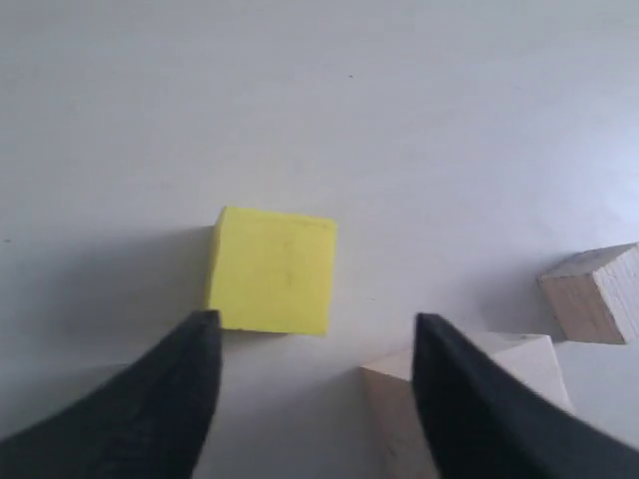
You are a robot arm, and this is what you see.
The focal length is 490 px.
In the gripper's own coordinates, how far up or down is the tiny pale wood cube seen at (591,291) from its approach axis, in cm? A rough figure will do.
Down 8 cm.
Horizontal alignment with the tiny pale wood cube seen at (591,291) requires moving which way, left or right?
Right.
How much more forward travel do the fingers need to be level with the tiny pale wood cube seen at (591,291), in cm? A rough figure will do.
18 cm.
